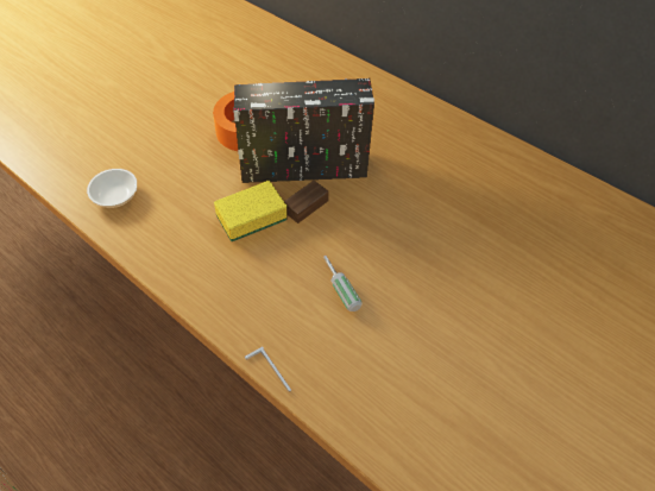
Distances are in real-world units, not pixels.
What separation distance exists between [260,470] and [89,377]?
1.654 ft

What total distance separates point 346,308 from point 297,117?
30.6 centimetres

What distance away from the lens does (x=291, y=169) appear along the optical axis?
1134 mm

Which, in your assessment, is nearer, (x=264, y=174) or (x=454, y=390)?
(x=454, y=390)

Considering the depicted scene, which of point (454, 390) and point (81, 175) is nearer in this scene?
point (454, 390)

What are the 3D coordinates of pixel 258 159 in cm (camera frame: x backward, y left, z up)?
(-110.9, 11.5, 14.4)

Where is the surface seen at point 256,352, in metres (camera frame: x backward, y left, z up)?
(-0.950, 0.102, -0.153)

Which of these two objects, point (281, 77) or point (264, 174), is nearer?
point (264, 174)

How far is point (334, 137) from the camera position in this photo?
3.551ft

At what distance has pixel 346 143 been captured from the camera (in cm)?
109.5

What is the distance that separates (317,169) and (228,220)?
0.612 feet

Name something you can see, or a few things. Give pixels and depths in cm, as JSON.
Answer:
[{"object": "box", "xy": [303, 130], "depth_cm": 106.4}, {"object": "sponge", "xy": [251, 211], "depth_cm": 106.9}, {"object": "screwdriver", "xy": [344, 289], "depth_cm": 99.8}, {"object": "block", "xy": [306, 201], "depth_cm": 109.3}]

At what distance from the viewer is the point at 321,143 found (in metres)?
1.090

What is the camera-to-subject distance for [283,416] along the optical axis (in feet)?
5.325

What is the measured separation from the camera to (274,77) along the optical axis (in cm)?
132.5

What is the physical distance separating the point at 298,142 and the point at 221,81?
327 mm

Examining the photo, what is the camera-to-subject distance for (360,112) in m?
1.044

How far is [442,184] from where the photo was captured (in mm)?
1160
